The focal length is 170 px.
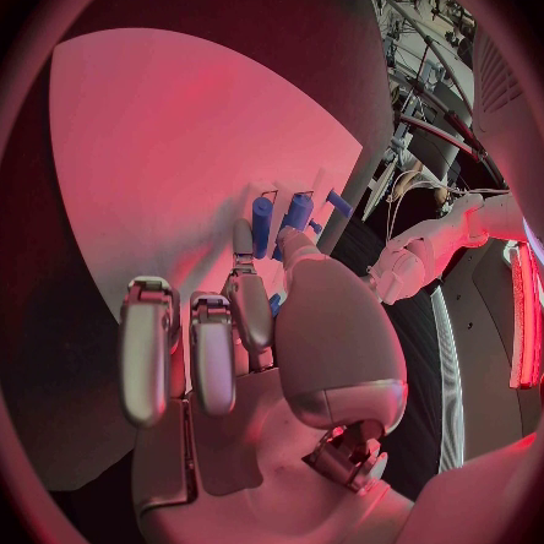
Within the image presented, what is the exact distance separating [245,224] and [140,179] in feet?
0.255

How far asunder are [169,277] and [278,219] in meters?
0.100

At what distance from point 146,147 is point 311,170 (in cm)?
16.4

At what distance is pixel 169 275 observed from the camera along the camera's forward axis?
0.337ft

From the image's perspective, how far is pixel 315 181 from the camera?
0.195 m

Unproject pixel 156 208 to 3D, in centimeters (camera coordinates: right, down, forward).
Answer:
(-6.1, -2.7, 7.3)

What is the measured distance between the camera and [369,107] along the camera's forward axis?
19.2cm

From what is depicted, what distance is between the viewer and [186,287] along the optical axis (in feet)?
0.405

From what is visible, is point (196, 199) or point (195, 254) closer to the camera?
point (196, 199)

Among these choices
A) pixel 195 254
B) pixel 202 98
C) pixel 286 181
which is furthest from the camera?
pixel 286 181

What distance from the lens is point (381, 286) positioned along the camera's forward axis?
0.303 meters

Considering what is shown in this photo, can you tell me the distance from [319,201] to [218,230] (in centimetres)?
16.5

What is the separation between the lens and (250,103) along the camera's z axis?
7.8 centimetres

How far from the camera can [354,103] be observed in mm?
157

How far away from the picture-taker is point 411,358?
1.151 m

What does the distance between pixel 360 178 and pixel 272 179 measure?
394mm

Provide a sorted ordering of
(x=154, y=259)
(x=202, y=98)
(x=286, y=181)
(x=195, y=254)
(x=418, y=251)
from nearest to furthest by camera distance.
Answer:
(x=202, y=98) < (x=154, y=259) < (x=195, y=254) < (x=286, y=181) < (x=418, y=251)

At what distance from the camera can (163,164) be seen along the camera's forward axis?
0.064 meters

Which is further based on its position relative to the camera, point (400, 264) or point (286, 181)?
point (400, 264)

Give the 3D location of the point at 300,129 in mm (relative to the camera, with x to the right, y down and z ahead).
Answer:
(25, -98, 121)

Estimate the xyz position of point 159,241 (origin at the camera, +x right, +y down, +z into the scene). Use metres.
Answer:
(-0.066, -0.014, 0.084)

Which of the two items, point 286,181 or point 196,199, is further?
point 286,181
